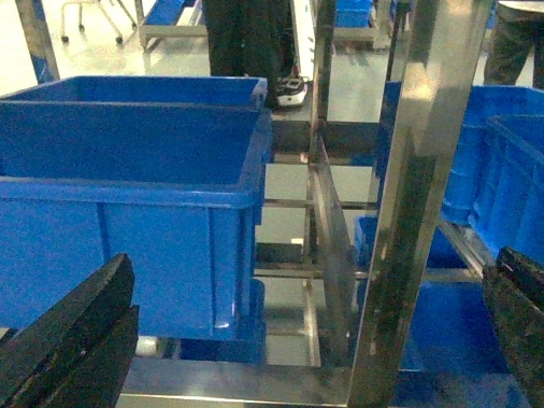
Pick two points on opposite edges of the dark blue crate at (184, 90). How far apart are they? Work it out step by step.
Real size ≈ 49.3 cm
Endpoints: (37, 86), (266, 93)
Size in pixels = sqrt((266 - 37)^2 + (93 - 86)^2) = 229 px
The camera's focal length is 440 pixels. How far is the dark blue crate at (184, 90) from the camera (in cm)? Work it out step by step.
Depth = focal length * real size / size in pixels = 440 * 49.3 / 229 = 94.7 cm
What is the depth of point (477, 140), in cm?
60.9
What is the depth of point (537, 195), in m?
0.477
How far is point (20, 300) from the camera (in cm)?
44.3
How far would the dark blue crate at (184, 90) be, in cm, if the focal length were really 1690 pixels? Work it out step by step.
Depth = focal length * real size / size in pixels = 1690 * 49.3 / 229 = 363.8 cm
